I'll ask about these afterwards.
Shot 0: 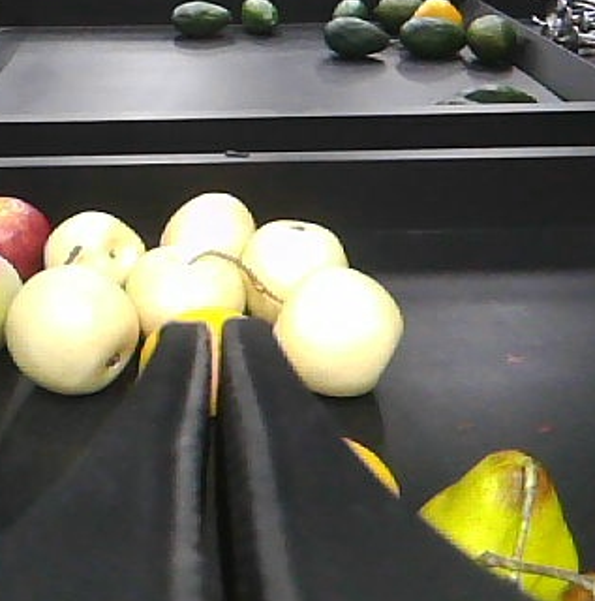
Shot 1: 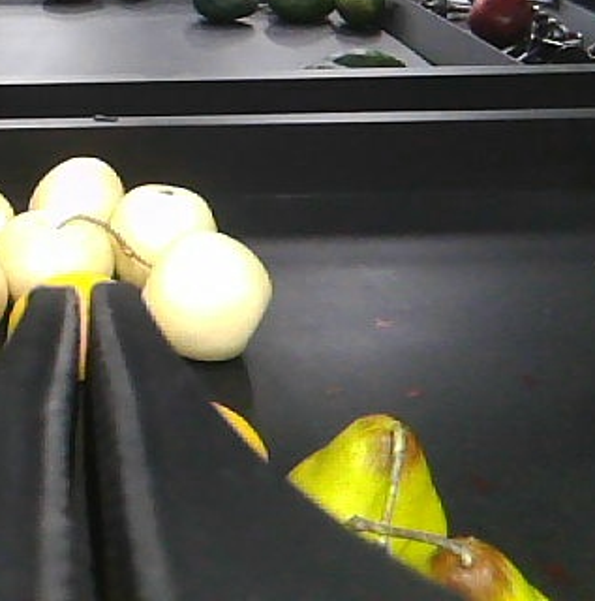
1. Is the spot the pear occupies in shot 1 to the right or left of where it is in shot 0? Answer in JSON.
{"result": "left"}
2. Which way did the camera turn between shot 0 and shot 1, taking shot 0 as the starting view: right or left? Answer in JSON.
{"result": "right"}
